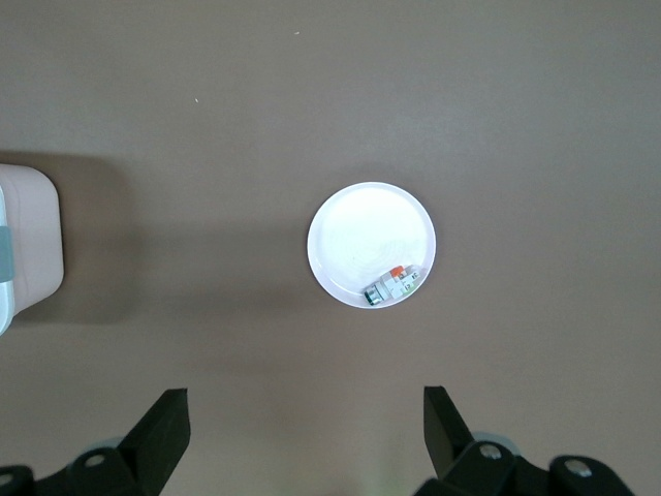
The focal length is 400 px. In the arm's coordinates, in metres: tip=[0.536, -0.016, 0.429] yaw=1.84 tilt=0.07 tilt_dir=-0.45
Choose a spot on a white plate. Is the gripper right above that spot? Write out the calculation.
White plate: pixel (370, 229)
Going straight down, the gripper lands at: (336, 240)
Offset right in the picture ~ 0.050 m
Offset up in the picture ~ 0.015 m
Picture right, in the arm's axes = (cos(yaw), sin(yaw)) = (cos(1.84), sin(1.84)) = (-0.266, 0.964)
Picture up, in the arm's axes = (-sin(yaw), cos(yaw)) = (-0.964, -0.266)
Move = offset right * picture right + offset up * picture up = 0.050 * (-0.266, 0.964) + 0.015 * (-0.964, -0.266) = (-0.028, 0.044) m
New position = tip + move = (0.536, -0.016) + (-0.028, 0.044) = (0.508, 0.028) m
Length of the move = sqrt((-0.028)**2 + 0.044**2) = 0.052 m
Lined up (within 0.02 m)? 0.052 >= 0.02, so no
